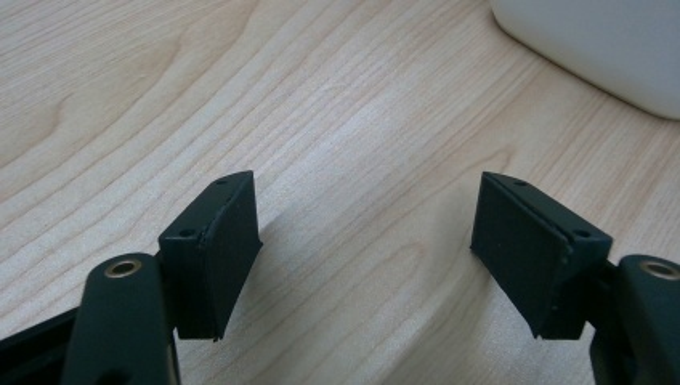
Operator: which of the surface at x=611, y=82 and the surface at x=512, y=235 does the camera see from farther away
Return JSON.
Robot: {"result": "surface at x=611, y=82"}
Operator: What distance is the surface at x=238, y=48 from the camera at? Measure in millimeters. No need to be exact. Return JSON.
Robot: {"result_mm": 143}
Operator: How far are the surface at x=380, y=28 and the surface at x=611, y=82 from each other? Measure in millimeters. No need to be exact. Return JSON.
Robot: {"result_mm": 90}
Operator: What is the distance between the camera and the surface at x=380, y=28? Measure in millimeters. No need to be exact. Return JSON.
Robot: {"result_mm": 149}
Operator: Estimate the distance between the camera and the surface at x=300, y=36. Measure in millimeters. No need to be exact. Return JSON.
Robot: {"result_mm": 147}
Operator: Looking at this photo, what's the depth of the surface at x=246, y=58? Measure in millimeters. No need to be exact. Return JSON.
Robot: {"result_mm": 141}
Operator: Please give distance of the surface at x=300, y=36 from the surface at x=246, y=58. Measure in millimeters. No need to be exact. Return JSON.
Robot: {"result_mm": 25}
